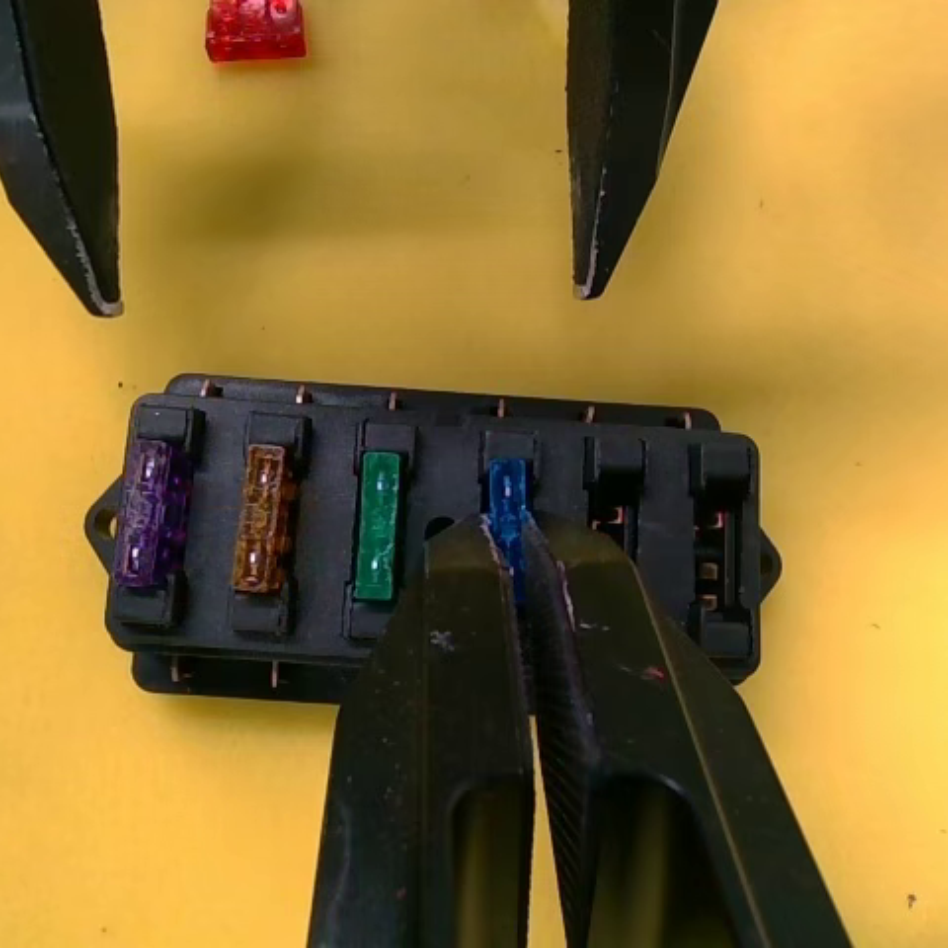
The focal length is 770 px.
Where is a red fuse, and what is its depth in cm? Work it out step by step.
Pixel: (255, 30)
Endpoints: (206, 32), (305, 32)
Span in the image = 305 - 206 = 99 px
True span: about 1.8 cm
Distance = focal length * true span / span in the image = 770 * 1.8 / 99 = 14.0 cm
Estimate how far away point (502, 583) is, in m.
0.077
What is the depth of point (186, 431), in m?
0.115
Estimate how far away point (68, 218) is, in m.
0.105
